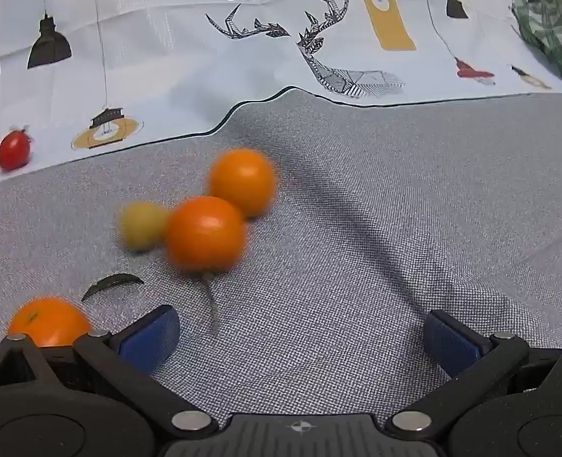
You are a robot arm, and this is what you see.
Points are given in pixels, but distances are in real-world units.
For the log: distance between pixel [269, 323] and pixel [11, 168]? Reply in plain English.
Straight-line distance, pixel [269, 323] to pixel [11, 168]: 24.8 cm.
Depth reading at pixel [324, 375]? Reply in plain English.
The depth of pixel [324, 375] is 12.8 cm.
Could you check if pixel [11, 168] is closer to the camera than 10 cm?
Nope
